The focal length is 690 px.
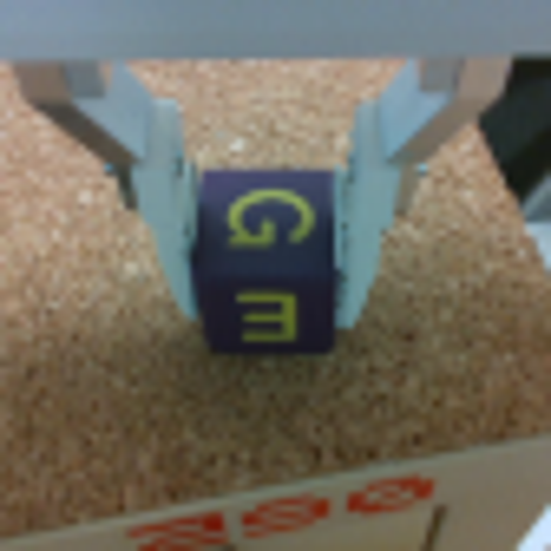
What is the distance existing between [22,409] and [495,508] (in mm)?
139

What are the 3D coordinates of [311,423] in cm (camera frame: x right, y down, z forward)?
(0.7, 3.6, 16.9)

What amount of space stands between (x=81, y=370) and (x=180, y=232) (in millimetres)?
50

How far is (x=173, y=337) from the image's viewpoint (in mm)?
186

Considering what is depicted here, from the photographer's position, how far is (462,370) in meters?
0.17

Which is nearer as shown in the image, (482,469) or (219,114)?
(482,469)

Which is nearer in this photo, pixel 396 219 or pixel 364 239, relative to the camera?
pixel 364 239

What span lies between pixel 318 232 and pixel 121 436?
0.07m

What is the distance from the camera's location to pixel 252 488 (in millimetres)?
162

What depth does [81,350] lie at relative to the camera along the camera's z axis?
18.5 cm

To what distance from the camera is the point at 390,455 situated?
16.4cm

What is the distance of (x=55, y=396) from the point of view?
17.8cm

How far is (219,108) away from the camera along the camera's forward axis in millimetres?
237

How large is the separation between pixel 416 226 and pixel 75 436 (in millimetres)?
110

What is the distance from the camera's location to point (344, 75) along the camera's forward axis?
0.24 m

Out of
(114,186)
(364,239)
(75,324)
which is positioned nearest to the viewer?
(364,239)

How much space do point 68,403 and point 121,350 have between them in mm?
19

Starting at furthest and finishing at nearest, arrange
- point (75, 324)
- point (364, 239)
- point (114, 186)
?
1. point (114, 186)
2. point (75, 324)
3. point (364, 239)

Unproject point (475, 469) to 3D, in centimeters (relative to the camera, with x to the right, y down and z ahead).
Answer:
(4.9, 4.9, 17.6)

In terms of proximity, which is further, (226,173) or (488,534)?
(488,534)

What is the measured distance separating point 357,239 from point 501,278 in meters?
0.05

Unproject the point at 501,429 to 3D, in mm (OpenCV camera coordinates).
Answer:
(52, 37, 166)

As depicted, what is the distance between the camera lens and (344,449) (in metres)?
0.17
